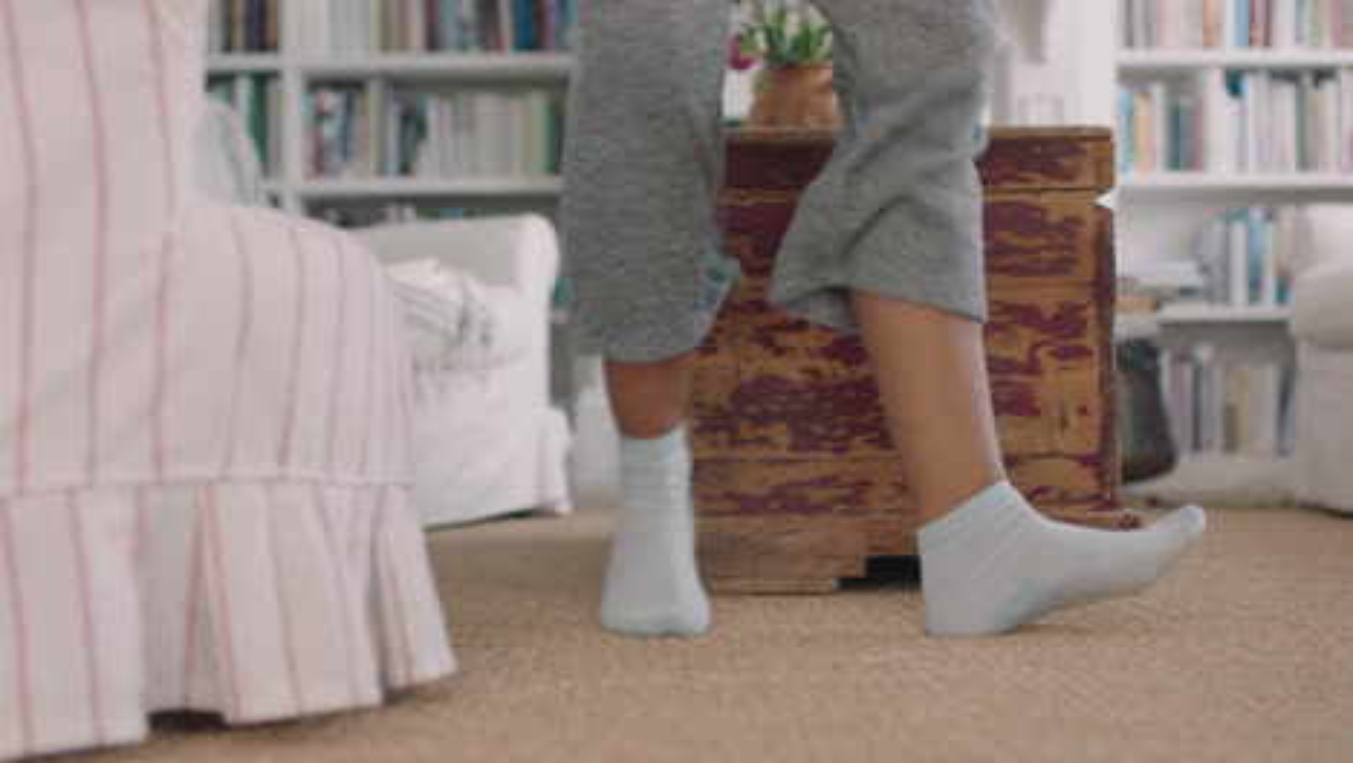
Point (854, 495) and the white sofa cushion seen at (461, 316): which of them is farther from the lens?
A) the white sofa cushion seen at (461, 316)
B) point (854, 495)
A) the white sofa cushion seen at (461, 316)
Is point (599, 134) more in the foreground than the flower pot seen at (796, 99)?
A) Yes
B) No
A) Yes
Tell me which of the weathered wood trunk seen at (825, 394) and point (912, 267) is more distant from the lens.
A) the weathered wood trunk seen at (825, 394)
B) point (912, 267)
A) the weathered wood trunk seen at (825, 394)
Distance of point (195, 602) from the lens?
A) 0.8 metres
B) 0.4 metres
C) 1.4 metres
C) 1.4 metres
